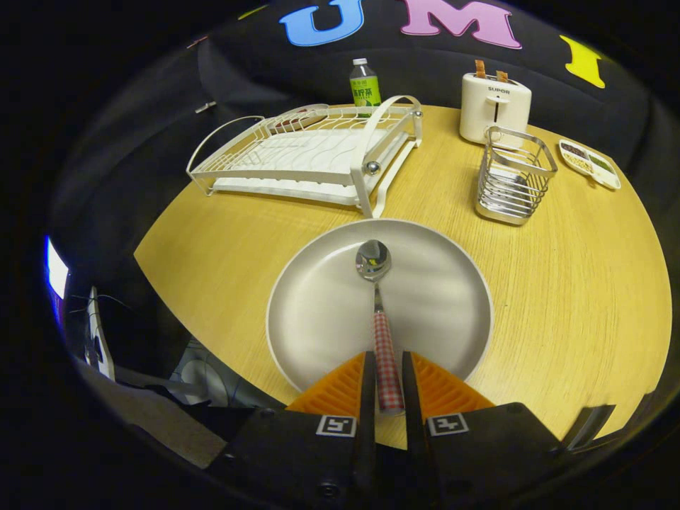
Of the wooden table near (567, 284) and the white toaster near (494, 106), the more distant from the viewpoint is the white toaster.
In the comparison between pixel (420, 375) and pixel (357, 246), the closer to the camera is pixel (420, 375).
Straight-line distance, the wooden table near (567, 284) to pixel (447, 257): 14.2 centimetres.
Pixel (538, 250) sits 18.3 centimetres from the camera.
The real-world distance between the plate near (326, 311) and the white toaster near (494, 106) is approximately 40.9 centimetres.
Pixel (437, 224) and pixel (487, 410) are 22.3 centimetres apart.
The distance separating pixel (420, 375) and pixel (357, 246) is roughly 16.1 centimetres.
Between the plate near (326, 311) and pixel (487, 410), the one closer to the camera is pixel (487, 410).
